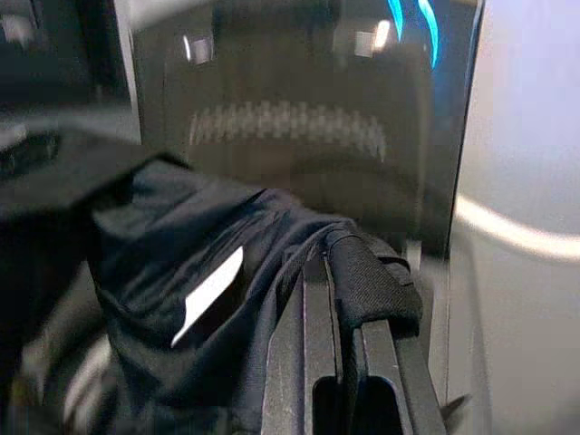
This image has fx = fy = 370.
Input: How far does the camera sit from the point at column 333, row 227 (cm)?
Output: Approximately 11.0 centimetres.
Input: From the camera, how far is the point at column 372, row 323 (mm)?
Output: 74 millimetres, roughly.
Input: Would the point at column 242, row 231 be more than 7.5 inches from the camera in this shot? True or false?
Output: false
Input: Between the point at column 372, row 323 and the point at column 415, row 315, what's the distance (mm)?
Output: Estimated: 9 millimetres.
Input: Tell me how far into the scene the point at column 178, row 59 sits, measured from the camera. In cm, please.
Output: That's 47.8 centimetres.
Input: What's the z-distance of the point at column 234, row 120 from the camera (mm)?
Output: Looks like 477 millimetres.
